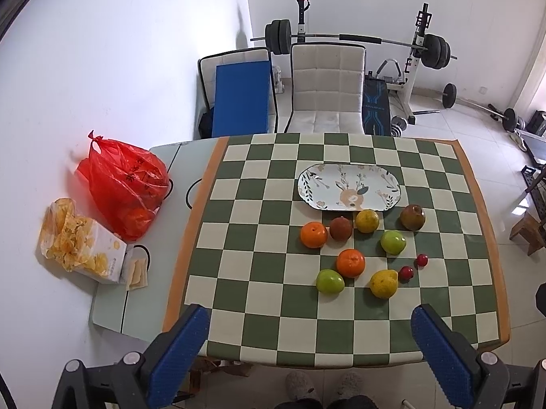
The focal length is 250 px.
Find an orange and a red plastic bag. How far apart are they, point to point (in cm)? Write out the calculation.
Orange: at (350, 262), depth ≈ 51.0 cm
Red plastic bag: at (126, 177), depth ≈ 50.6 cm
Gap across the image ≈ 60.2 cm
Depth gap = 51.0 − 50.6 = 0.4 cm
Distance = √(gap across the image² + depth gap²) = √(60.2² + 0.4²) = 60.2 cm
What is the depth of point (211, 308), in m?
0.512
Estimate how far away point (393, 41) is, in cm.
145.4
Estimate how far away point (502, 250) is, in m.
1.321
